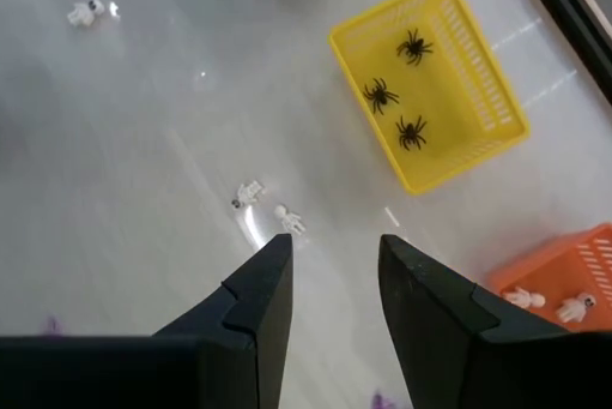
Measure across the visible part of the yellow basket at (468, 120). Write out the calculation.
Real size ≈ 15.1 cm
Edges: (386, 2), (472, 166)
Size in pixels = √((472 - 386)² + (166 - 2)²) = 185 px
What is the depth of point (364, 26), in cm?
33.3
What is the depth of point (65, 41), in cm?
38.4
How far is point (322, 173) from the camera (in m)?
0.38
